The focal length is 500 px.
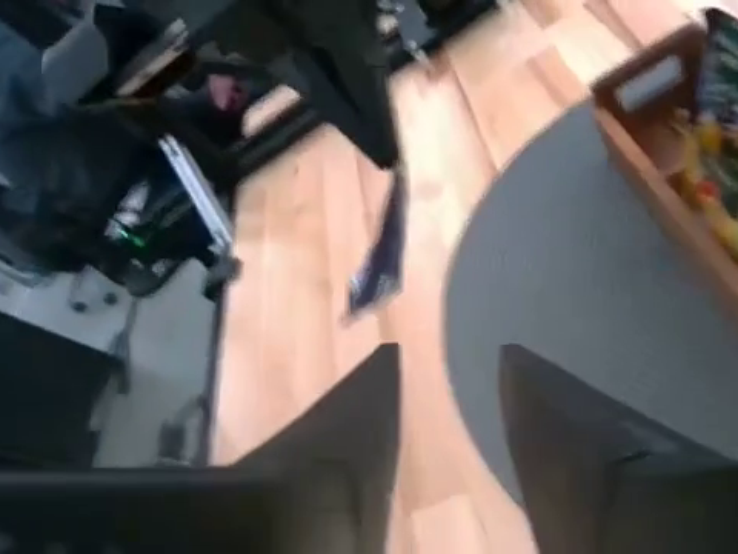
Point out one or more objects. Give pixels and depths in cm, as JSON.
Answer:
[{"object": "pale tabletop", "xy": [280, 347], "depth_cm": 47.8}]

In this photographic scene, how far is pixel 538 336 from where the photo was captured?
1.042ft

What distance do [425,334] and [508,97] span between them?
9.56 inches

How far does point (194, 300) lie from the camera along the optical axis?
93.83 inches

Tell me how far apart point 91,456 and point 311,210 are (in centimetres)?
219.5

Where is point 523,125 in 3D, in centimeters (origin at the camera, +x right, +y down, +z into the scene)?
(13.6, -13.3, 42.8)

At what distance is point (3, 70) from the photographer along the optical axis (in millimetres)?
1003

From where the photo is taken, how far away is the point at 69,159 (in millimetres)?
1180

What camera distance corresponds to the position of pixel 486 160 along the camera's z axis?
434 millimetres

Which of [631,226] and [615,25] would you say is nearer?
[631,226]

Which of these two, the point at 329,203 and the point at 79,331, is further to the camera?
the point at 79,331

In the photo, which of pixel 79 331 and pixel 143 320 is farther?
pixel 79 331

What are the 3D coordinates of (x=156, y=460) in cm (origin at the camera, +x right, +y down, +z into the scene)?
(-17.5, 15.2, 42.4)

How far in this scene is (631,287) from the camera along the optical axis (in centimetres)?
29.6

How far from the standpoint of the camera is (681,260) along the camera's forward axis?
0.932 ft

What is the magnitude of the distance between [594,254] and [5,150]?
1294 millimetres

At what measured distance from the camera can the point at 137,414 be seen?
2.184 m

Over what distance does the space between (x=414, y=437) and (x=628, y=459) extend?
29.5 cm
